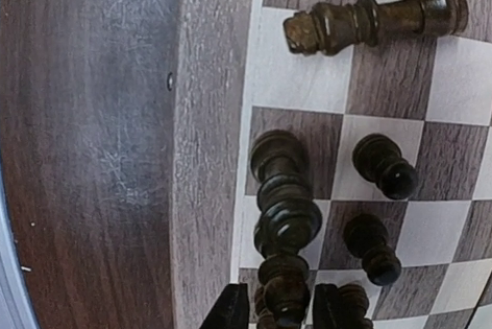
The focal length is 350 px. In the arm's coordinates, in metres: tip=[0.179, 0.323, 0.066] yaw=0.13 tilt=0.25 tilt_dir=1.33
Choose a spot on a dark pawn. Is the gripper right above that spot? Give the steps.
Dark pawn: at (379, 162)
Spot straight below the gripper: (281, 301)
Offset right in the picture ≈ 0.031 m
Offset up in the picture ≈ 0.036 m
Picture right, in the arm's axes = (cos(yaw), sin(yaw)) = (cos(0.13), sin(0.13)) = (0.992, 0.130)
Picture up, in the arm's axes = (-sin(yaw), cos(yaw)) = (-0.130, 0.992)
Move = offset right * picture right + offset up * picture up = 0.031 * (0.992, 0.130) + 0.036 * (-0.130, 0.992) = (0.026, 0.040) m
Goal = tip + move = (0.179, 0.323) + (0.026, 0.040) = (0.205, 0.363) m
Distance to move = sqrt(0.026^2 + 0.040^2) = 0.048 m
Lined up (within 0.02 m)? 0.048 >= 0.02, so no
